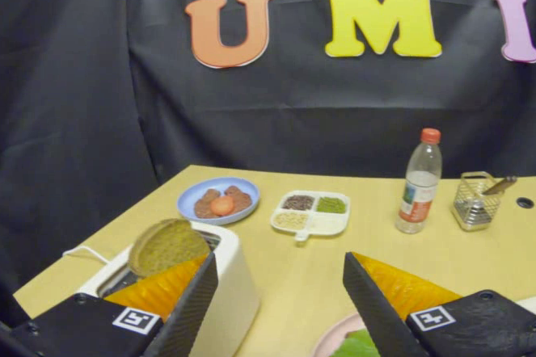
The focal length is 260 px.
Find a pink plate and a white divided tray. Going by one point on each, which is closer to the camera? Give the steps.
Pink plate: at (350, 325), depth ~ 25.4 cm
White divided tray: at (325, 224), depth ~ 49.6 cm
Compare the depths: 25.4 < 49.6
Closer to the camera: pink plate
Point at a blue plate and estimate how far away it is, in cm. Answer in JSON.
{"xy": [221, 183], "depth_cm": 66.5}
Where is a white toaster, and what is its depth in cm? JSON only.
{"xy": [235, 300], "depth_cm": 22.8}
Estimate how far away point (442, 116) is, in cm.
69.3
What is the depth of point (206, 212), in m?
0.54
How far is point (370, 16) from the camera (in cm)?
65.4
